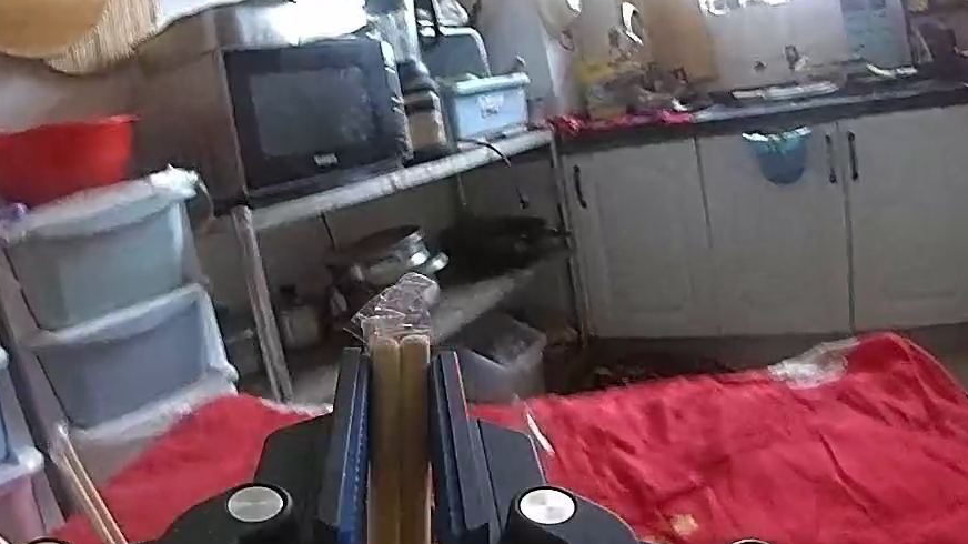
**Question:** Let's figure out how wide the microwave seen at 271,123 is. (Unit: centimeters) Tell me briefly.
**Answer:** From the image, the width of the microwave seen at 271,123 is estimated at 28 cm.

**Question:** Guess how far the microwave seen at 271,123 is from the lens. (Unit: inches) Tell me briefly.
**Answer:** The camera sees the microwave seen at 271,123 at a depth of 46 in.

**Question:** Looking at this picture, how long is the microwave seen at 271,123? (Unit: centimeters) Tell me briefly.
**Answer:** Lengthwise, the microwave seen at 271,123 comes in at around 54 cm.

